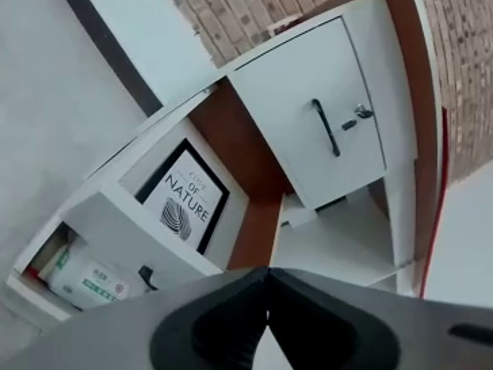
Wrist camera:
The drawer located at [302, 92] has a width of 18 cm.
